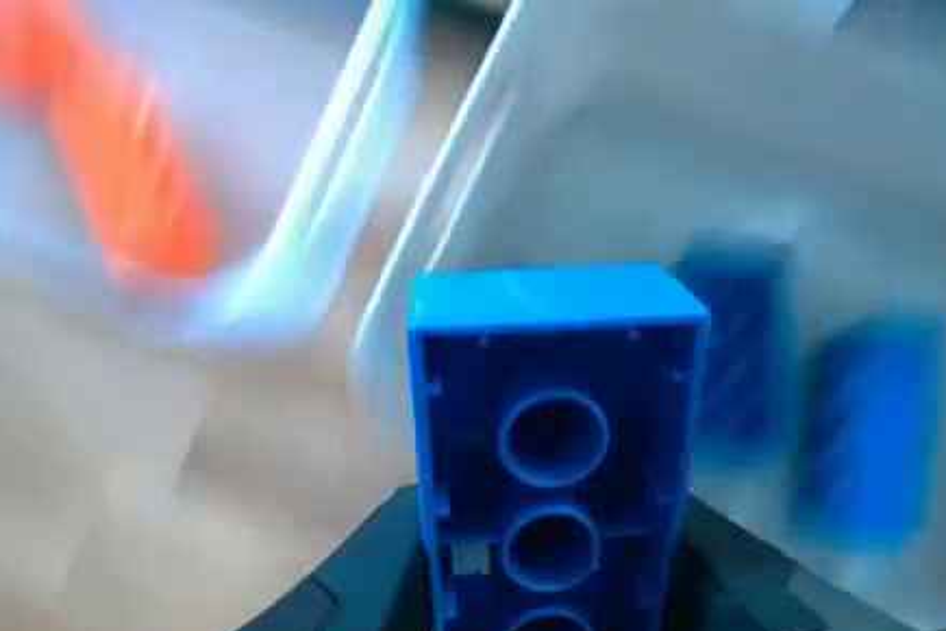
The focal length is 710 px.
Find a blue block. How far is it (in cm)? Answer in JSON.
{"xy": [553, 490], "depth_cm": 8.4}
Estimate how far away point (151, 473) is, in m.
0.25
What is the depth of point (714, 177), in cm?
24.8
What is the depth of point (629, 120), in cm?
24.4
